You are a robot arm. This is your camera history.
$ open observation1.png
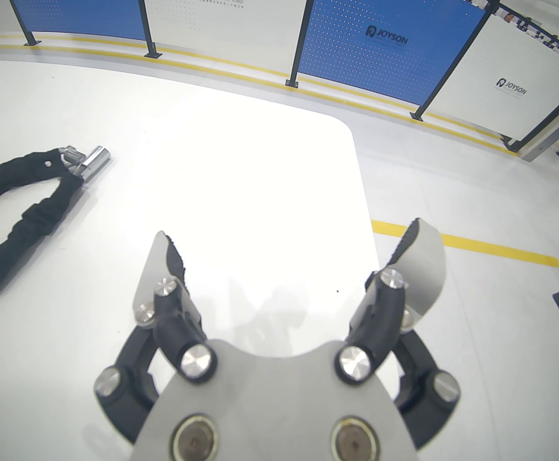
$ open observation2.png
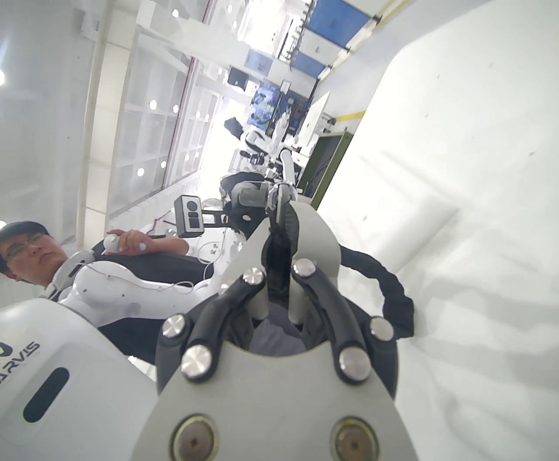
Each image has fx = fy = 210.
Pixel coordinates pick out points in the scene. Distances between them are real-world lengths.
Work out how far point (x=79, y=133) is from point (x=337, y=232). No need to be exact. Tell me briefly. 5.7 m
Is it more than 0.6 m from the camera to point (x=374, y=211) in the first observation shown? Yes.
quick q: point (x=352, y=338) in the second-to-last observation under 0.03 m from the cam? No.
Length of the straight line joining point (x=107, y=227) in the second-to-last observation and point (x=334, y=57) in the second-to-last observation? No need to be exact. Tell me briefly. About 2.5 m, straight-line.
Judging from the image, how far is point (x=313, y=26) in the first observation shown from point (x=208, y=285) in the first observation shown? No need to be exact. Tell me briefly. About 2.4 m, straight-line.
